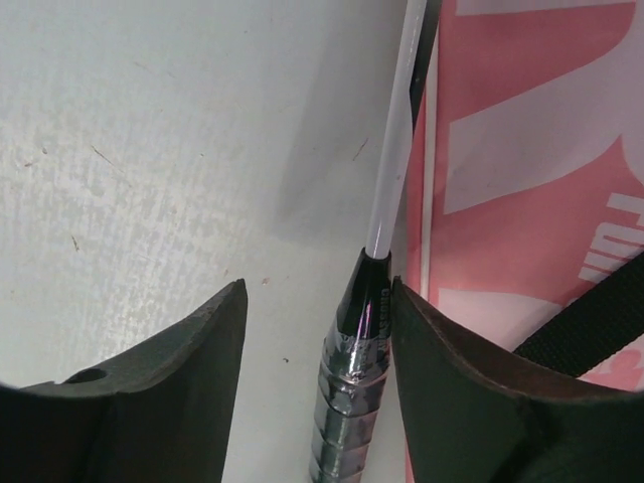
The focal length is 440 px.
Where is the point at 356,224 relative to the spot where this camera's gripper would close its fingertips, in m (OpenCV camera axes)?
(0.015, -0.023, 0.017)

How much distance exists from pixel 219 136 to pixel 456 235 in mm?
87

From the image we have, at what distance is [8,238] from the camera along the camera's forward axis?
0.550 ft

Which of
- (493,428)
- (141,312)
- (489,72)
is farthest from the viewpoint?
(141,312)

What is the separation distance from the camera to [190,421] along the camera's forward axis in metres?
0.083

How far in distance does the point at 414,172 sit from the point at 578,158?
4.7 cm

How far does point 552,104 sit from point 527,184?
24 millimetres

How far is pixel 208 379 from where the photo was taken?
9.5 cm

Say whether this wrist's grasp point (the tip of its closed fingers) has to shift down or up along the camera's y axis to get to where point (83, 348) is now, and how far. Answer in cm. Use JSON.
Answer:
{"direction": "down", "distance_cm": 3.2}

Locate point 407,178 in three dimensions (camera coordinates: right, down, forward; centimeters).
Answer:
(2.8, -2.1, 14.3)

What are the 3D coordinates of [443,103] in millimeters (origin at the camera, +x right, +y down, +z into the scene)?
(35, -40, 126)

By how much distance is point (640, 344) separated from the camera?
0.479ft

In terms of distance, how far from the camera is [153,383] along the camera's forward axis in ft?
0.221

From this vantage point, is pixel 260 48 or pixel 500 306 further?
pixel 500 306

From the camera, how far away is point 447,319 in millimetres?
107

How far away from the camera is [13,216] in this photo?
0.533ft

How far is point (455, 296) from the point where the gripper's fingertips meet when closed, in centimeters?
5.1

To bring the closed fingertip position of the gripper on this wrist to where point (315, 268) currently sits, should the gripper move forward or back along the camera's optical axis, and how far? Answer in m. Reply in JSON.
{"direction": "forward", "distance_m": 0.027}

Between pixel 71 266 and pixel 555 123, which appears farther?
pixel 71 266

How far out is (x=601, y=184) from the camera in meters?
0.124

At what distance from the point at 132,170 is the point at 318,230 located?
7.1 cm

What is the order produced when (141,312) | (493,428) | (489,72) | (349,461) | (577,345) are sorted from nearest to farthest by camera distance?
1. (493,428)
2. (489,72)
3. (577,345)
4. (349,461)
5. (141,312)

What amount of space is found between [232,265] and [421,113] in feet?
0.306

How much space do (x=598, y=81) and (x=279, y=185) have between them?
101 millimetres

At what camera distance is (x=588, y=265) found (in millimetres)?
136

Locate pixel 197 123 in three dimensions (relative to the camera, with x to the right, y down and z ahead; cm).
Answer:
(-4.2, -4.0, 14.5)
